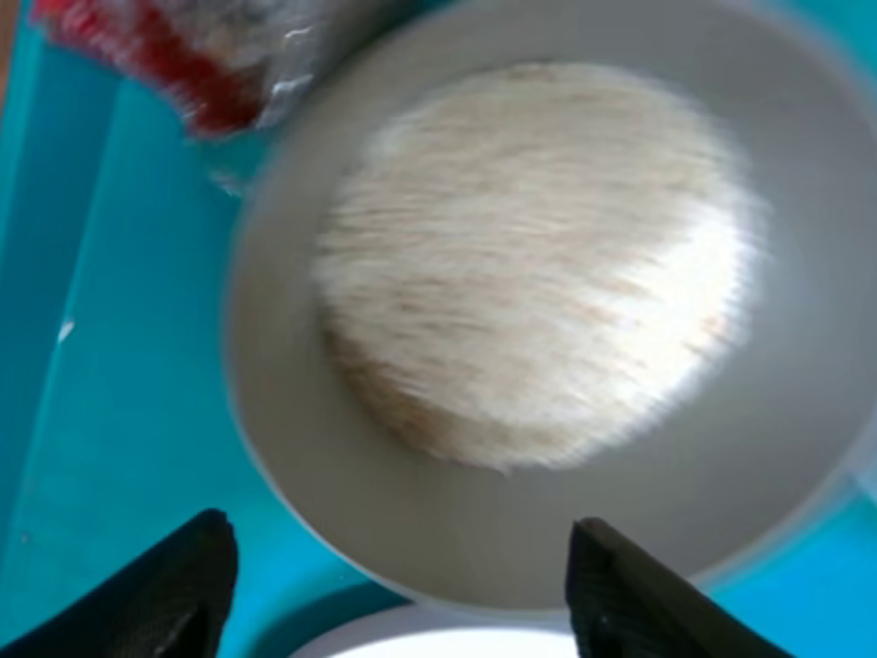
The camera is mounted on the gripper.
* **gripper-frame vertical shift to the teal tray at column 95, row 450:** Down: 3.5 cm.
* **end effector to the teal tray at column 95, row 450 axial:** 6.8 cm.
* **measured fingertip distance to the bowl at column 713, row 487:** 7.6 cm.
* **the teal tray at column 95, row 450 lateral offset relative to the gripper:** Left: 8.9 cm.
